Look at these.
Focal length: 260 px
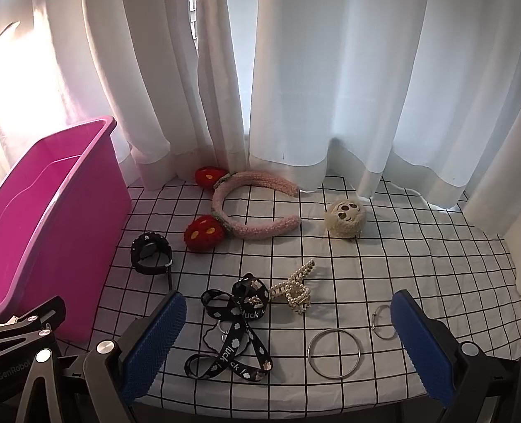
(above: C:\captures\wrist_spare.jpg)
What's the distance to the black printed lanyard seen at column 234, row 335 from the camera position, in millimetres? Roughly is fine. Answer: ~299 millimeters.
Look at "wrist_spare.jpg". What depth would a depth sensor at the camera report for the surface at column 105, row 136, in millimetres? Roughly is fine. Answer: ~322 millimeters.
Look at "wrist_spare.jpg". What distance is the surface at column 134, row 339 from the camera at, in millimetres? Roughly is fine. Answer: ~72 millimeters.
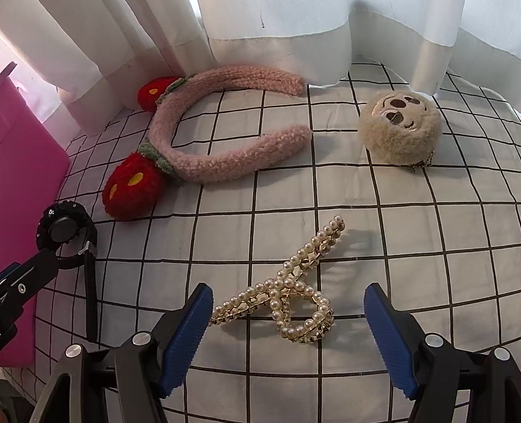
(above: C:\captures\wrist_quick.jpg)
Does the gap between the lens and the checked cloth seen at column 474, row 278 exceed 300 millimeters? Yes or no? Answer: No.
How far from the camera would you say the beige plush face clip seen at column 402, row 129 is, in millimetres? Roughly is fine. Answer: ~152 millimeters.
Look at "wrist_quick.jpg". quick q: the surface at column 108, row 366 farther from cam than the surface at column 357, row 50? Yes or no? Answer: No.
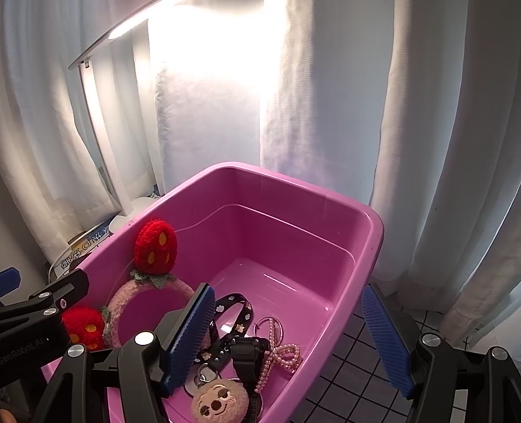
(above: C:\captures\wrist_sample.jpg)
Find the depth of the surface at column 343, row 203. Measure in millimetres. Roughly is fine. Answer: ~274 millimeters.
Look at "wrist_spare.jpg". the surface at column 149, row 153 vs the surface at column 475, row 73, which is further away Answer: The surface at column 149, row 153.
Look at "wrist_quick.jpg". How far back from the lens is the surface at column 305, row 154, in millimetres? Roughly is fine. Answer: ~204 millimeters.
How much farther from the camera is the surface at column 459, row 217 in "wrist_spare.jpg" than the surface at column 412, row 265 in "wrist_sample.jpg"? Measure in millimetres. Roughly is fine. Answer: 118 millimeters.
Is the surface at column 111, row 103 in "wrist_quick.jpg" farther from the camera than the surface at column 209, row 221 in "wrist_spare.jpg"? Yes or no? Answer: No.
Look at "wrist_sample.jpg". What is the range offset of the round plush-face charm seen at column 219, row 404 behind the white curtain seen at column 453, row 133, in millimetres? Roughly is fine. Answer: ~43 millimeters.
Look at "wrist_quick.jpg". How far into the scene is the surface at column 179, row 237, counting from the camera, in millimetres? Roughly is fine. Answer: ~194 millimeters.
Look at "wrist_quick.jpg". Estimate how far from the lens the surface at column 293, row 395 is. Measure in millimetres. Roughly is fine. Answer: ~128 millimeters.
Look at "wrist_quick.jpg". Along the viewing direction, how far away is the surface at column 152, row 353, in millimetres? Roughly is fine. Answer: ~69 millimeters.
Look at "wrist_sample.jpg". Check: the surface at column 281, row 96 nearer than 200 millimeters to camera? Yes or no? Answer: No.
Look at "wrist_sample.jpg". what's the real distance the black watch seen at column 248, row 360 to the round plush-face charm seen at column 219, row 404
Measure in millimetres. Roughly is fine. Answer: ~66 millimeters.
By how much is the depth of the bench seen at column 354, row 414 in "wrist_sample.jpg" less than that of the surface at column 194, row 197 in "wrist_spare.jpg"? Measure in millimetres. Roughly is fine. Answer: 245 millimeters.
